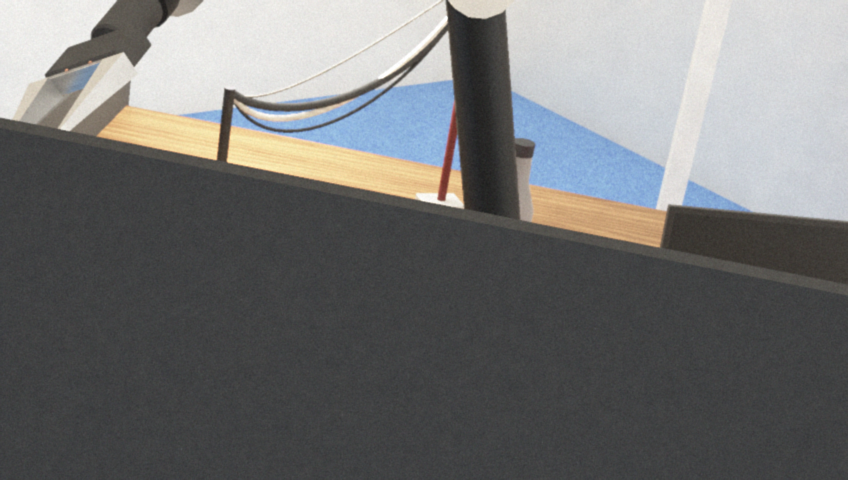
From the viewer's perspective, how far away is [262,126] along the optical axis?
2.21 metres

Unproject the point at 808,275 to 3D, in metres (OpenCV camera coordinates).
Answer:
(0.499, 0.046, 2.016)

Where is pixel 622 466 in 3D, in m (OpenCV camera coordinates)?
(0.153, 0.174, 1.196)

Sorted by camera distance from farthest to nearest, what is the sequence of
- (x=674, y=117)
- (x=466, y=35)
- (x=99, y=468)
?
(x=674, y=117)
(x=466, y=35)
(x=99, y=468)

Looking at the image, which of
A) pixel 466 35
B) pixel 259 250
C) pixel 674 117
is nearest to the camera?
pixel 259 250

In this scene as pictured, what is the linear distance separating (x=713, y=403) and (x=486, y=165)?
1.724ft

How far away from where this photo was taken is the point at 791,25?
4.16 m

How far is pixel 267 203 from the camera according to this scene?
1.15m

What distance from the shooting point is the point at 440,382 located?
118.8 cm

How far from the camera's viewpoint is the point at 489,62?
157.5cm

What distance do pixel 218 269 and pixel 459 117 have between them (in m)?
0.51

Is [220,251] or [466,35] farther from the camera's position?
[466,35]

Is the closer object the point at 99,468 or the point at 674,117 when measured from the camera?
the point at 99,468

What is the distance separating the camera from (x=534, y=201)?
2465 mm

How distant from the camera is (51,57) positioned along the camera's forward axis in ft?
13.09

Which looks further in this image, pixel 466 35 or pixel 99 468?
pixel 466 35

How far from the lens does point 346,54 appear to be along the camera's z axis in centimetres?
465.7

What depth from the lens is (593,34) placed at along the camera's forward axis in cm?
469.4

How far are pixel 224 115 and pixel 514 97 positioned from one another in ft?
9.29

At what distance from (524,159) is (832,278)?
0.43 meters

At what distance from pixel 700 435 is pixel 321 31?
137.78 inches

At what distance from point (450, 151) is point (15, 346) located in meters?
1.19

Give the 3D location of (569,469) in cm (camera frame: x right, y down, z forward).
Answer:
(11.3, 17.8, 120.3)
